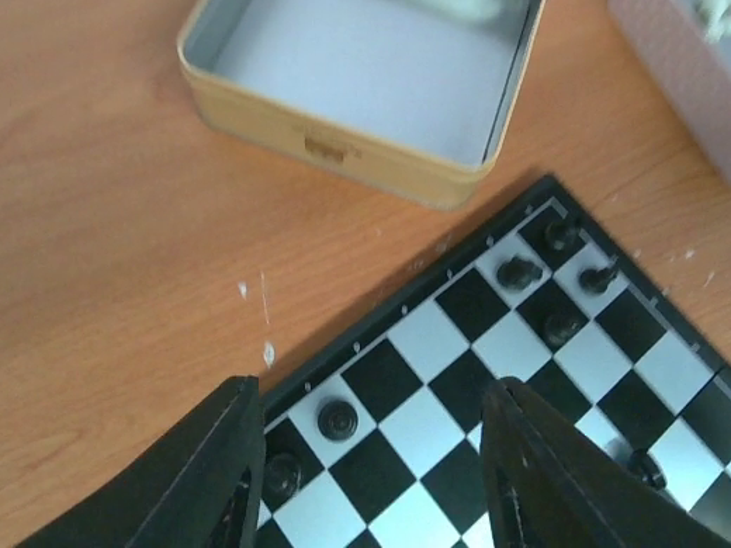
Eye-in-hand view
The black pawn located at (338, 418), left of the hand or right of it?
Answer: Left
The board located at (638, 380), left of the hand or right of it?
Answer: Right
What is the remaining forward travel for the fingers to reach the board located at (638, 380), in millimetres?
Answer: 156 millimetres
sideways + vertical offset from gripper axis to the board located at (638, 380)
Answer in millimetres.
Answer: 141 millimetres right, then 131 millimetres down
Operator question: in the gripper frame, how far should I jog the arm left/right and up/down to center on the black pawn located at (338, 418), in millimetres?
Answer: 17 millimetres left, then 131 millimetres down
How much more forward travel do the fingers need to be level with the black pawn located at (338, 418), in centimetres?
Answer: 12.9 centimetres
